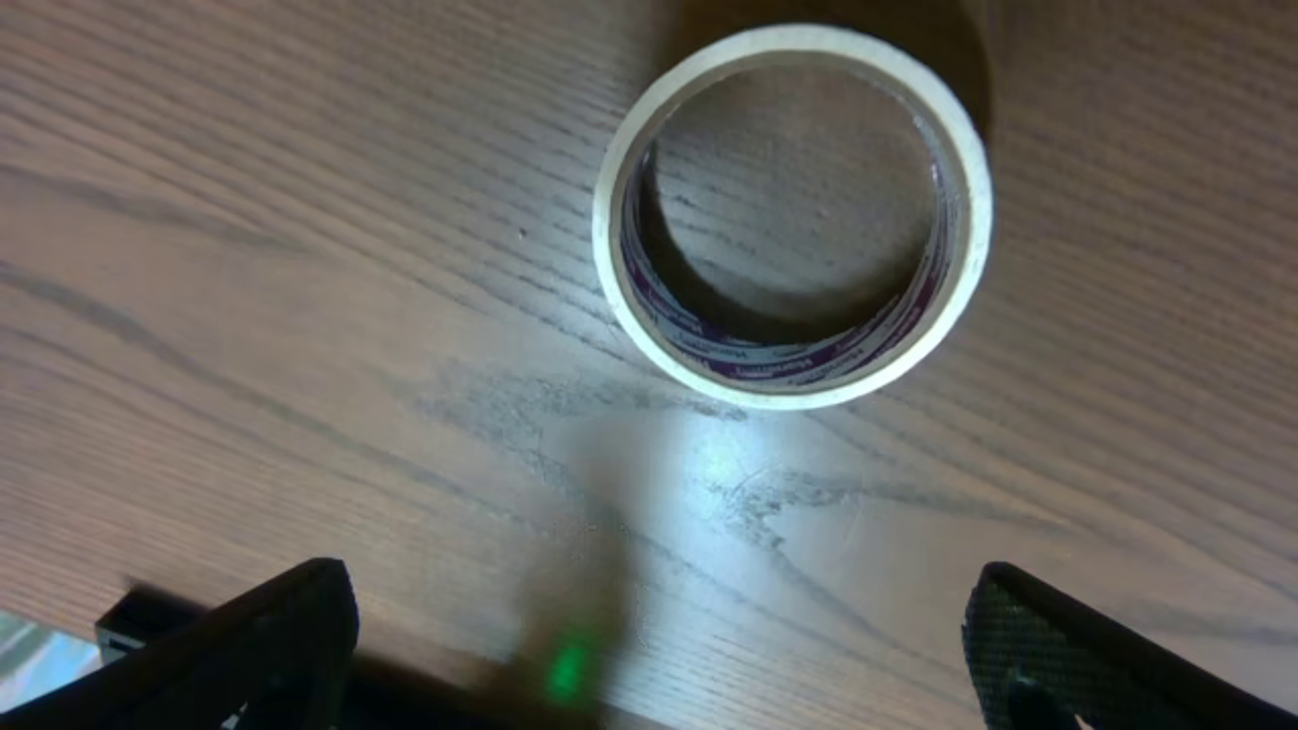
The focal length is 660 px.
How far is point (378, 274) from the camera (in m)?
0.202
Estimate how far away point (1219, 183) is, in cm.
15.2
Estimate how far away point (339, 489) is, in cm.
24.9
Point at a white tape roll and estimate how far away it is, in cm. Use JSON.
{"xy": [814, 374], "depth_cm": 17.2}
